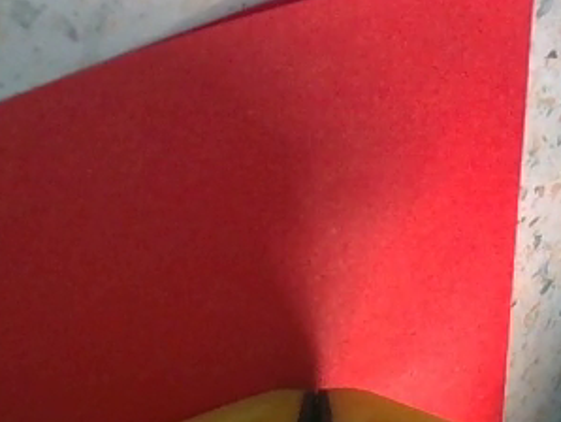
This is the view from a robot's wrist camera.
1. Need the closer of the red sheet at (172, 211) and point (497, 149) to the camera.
The red sheet at (172, 211).
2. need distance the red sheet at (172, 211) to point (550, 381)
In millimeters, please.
99 mm.
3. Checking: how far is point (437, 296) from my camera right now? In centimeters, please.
10.0 cm.
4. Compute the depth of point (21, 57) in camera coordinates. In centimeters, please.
5.8 cm.
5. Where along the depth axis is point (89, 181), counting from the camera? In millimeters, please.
63 mm.
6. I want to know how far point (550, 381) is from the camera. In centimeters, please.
14.0 cm.
